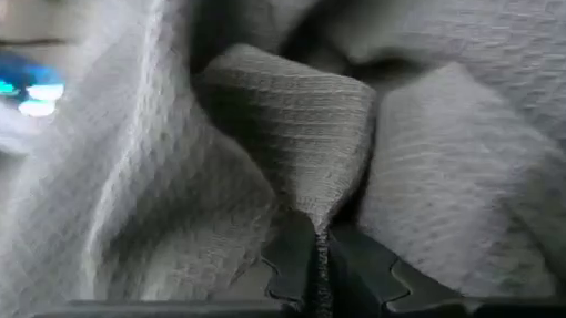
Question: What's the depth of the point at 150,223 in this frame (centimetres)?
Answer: 9 cm

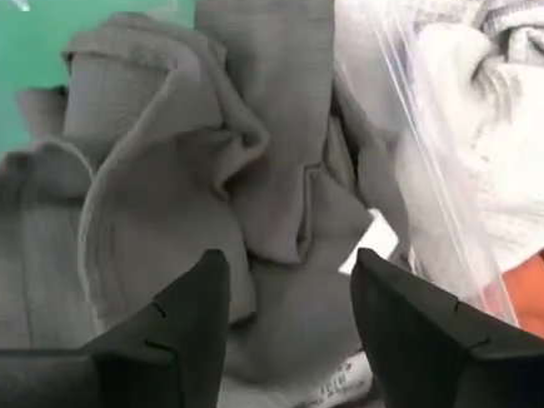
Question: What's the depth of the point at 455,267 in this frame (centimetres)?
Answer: 26 cm

